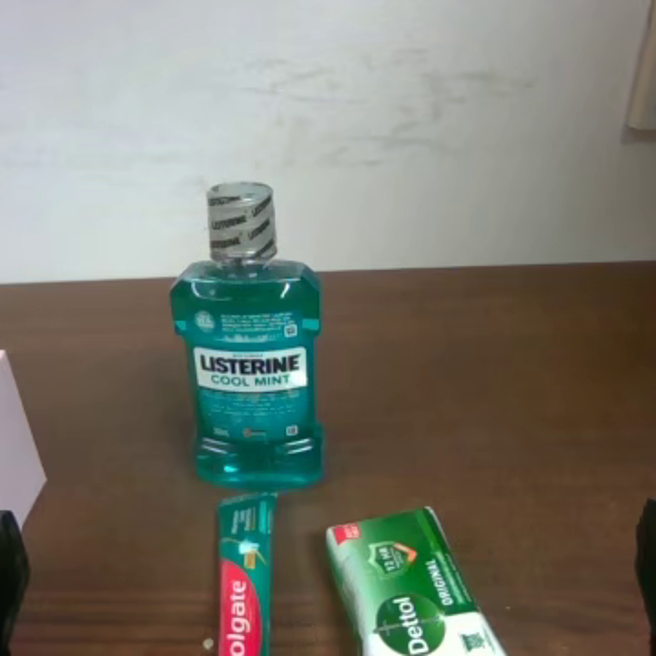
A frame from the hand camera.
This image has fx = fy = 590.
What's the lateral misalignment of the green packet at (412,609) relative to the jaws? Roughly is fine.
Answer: 4 cm to the right
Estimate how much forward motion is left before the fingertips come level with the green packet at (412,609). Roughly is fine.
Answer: ~11 cm
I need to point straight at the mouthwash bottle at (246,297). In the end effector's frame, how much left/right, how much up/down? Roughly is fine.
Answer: 3 cm to the left, then 4 cm down
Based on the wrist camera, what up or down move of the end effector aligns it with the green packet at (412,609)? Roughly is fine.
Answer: 14 cm down
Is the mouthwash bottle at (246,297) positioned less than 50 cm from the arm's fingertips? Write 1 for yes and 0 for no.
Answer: 1
